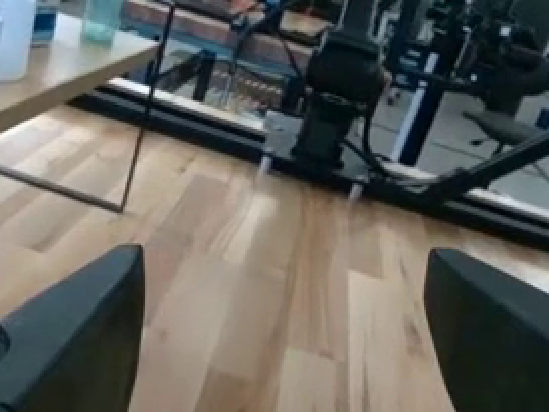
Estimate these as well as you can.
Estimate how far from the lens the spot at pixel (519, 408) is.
3.2 inches
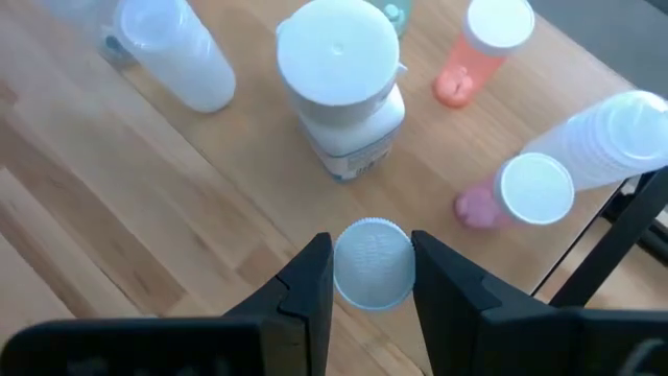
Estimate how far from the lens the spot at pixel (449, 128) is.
7.4 inches
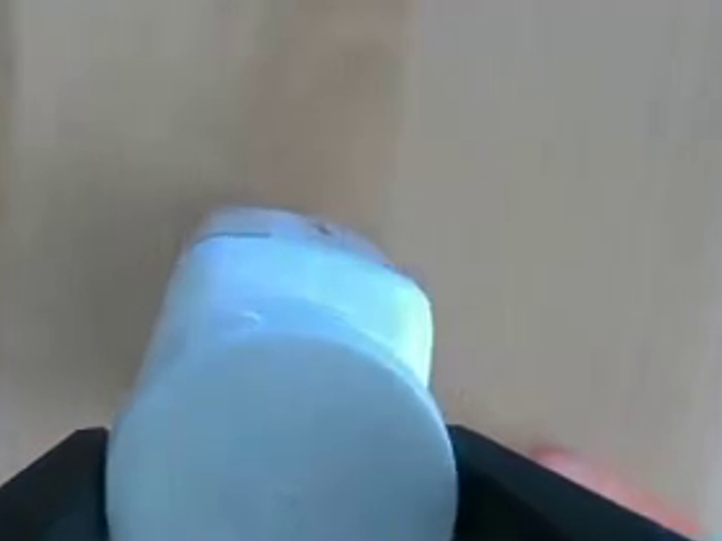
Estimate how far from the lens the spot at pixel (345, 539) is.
3.6 inches
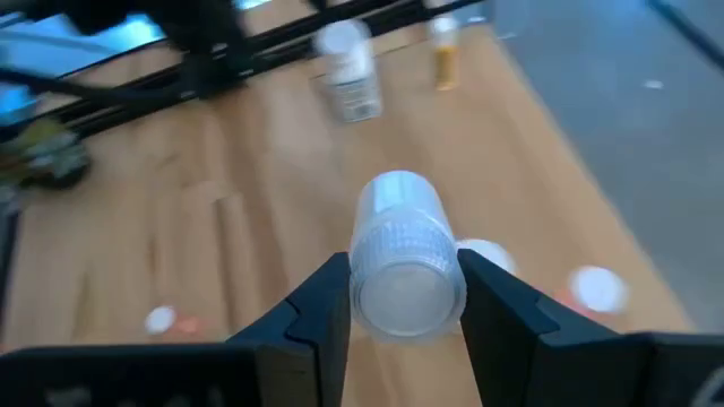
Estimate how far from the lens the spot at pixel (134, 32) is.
28.5 inches
